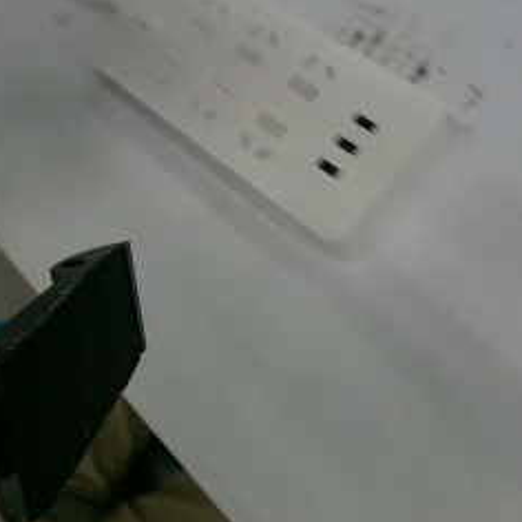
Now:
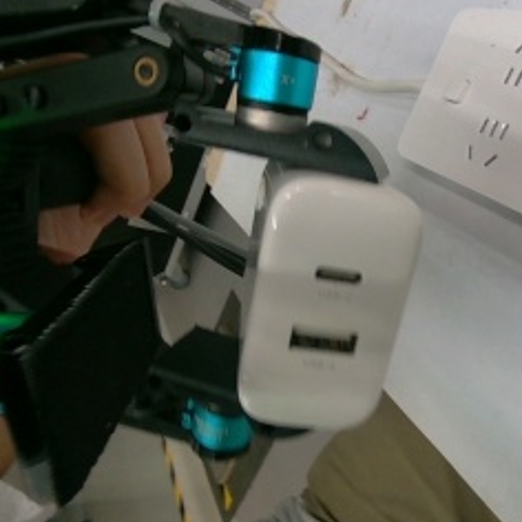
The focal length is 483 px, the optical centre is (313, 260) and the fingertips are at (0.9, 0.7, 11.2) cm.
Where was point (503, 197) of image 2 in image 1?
[164, 112]
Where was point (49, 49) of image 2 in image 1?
out of view
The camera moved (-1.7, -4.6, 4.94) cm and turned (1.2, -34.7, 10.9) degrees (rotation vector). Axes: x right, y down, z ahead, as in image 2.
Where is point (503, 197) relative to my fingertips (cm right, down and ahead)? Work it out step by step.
Match in image 1: (164, 112)
Lens distortion: small
Corrected for the turn = (164, 112) rotated by (-1.2, 34.7, -10.9) degrees = (439, 127)
Parallax in y = 127 - 197 = -70 px
Pixels from centre = 127 - 260 = -133 px
Depth = (focal length · move down - pixels from centre · move ahead) / parallax = (483 · (-4.6) - (-133) · 4.94) / (-70) = (-2221.8 - (-657.02)) / (-70) = -1564.78 / (-70) = 22.4 cm
Right of the camera = (x - centre x) · depth / focal length = (503 - 313) · 22.4 / 483 = 8.8 cm
Down from the camera = (y - centre y) · depth / focal length = (197 - 260) · 22.4 / 483 = -2.9 cm
Offset = (right, down, depth) - fingertips = (8.8, -2.9, 22.4) - (0.9, 0.7, 11.2) = (7.9, -3.6, 11.2) cm
Between the fingers? no
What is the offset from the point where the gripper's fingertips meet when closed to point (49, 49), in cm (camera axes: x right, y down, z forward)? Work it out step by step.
Match in image 1: out of view, so can't triangulate
Estimated depth ≈ 9.2 cm
Right of the camera = (x - centre x) · depth / focal length = (49 - 313) · 9.2 / 483 = -5.0 cm
Down from the camera = (y - centre y) · depth / focal length = (49 - 260) · 9.2 / 483 = -4.0 cm
Offset = (right, down, depth) - fingertips = (-5.0, -4.0, 9.2) - (0.9, 0.7, 11.2) = (-5.9, -4.7, -2.0) cm
Between the fingers? no
